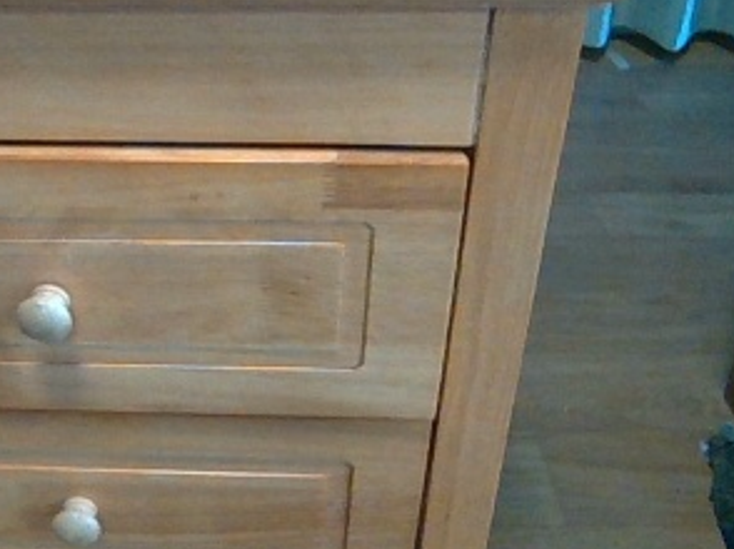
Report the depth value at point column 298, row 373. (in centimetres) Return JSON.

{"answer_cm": 48.2}

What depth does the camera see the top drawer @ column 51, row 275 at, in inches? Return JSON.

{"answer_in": 17.4}

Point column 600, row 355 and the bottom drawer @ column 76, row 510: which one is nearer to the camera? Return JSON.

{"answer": "bottom drawer @ column 76, row 510"}

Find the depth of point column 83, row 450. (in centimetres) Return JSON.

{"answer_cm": 50.8}

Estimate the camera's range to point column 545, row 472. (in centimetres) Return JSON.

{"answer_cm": 83.6}

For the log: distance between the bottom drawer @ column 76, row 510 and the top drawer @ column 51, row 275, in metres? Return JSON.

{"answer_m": 0.148}

